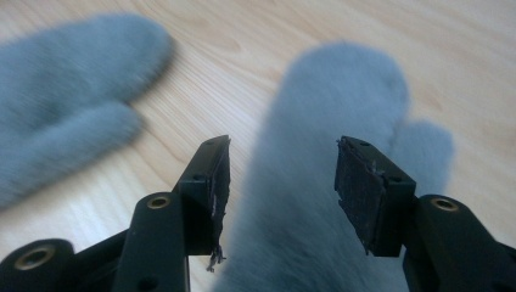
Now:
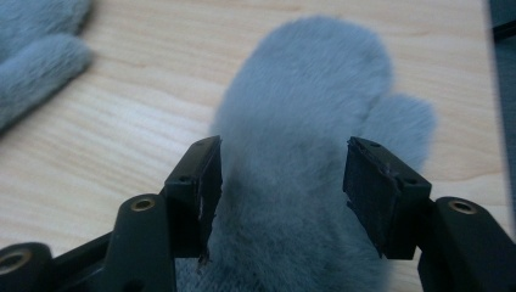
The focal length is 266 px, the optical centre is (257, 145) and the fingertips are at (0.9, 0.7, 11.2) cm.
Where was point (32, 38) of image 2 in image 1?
[96, 100]
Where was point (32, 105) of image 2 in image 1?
[72, 169]
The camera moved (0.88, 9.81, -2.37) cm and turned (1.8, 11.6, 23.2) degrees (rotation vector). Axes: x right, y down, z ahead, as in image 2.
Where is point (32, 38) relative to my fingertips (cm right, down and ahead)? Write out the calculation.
In image 1: (96, 100)
Lens distortion: small
Corrected for the turn = (96, 100) rotated by (-1.8, -11.6, -23.2) degrees = (8, 192)
Parallax in y = 192 - 38 = 154 px
Pixels from centre = 192 - 145 = 47 px
Depth = (focal length * move down - pixels from centre * move ahead) / parallax = (266 * 9.81 - 47 * (-2.37)) / 154 = (2609.46 - (-111.39)) / 154 = 2720.85 / 154 = 17.7 cm
Right of the camera: about -15.2 cm
Down from the camera: about -7.2 cm
From the fingertips = (right, down, depth) - fingertips = (-15.2, -7.2, 17.7) - (0.9, 0.7, 11.2) = (-16.1, -7.9, 6.5) cm
Would the fingertips close on that exact spot? no
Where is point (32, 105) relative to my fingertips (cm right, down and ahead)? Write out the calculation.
In image 1: (72, 169)
Lens distortion: small
Corrected for the turn = (72, 169) rotated by (-1.8, -11.6, -23.2) degrees = (10, 279)
Parallax in y = 279 - 105 = 174 px
Pixels from centre = 279 - 145 = 134 px
Depth = (focal length * move down - pixels from centre * move ahead) / parallax = (266 * 9.81 - 134 * (-2.37)) / 174 = (2609.46 - (-317.58)) / 174 = 2927.04 / 174 = 16.8 cm
Right of the camera: about -14.4 cm
Down from the camera: about -2.6 cm
From the fingertips = (right, down, depth) - fingertips = (-14.4, -2.6, 16.8) - (0.9, 0.7, 11.2) = (-15.3, -3.3, 5.6) cm
Would the fingertips close on that exact spot? no
